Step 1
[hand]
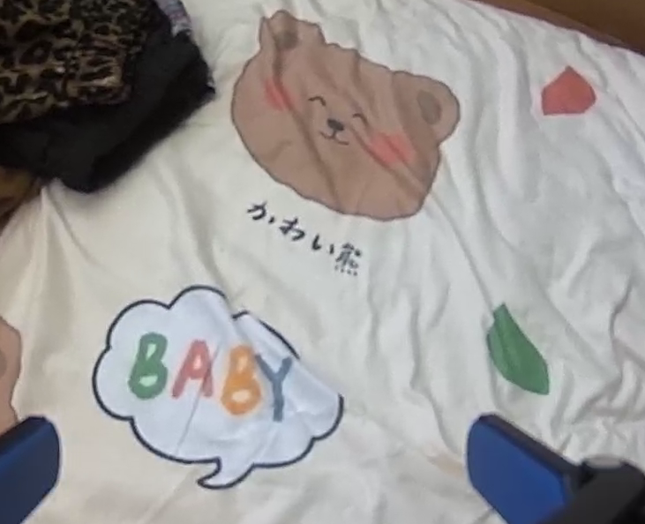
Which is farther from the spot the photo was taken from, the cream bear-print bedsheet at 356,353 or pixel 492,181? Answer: Pixel 492,181.
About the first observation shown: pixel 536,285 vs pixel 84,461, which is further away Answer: Pixel 536,285.
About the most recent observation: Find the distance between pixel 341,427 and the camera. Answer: Approx. 463 millimeters.
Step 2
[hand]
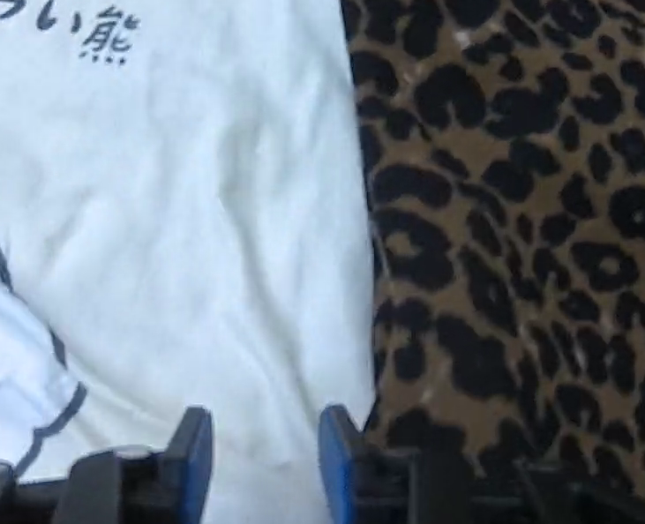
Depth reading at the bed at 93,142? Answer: Approx. 236 millimeters.
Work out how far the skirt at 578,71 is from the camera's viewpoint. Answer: Approx. 264 millimeters.
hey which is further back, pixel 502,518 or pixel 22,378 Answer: Pixel 22,378.
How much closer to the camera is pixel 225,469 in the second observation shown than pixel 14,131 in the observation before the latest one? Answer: 255 millimeters.
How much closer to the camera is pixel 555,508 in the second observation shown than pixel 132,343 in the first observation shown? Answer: 390 millimeters.
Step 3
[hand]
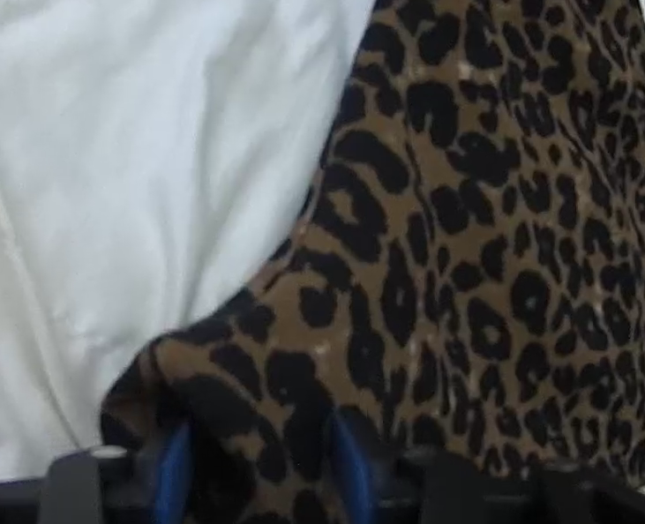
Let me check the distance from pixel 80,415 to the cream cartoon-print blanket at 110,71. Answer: Approx. 103 millimeters.
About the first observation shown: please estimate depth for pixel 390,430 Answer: Approx. 465 millimeters.
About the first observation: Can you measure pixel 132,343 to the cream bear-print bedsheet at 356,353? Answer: Approx. 169 millimeters.
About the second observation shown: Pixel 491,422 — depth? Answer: Approx. 198 millimeters.
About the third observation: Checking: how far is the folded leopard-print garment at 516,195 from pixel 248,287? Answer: Approx. 145 millimeters.
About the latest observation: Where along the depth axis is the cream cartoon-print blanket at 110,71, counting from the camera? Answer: Approx. 187 millimeters.
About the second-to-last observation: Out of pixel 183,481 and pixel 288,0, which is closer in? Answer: Pixel 183,481.
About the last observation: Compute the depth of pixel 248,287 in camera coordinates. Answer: Approx. 190 millimeters.
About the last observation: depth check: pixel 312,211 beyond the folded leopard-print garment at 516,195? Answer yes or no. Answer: No.
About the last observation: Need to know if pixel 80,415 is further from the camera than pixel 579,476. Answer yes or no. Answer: Yes.
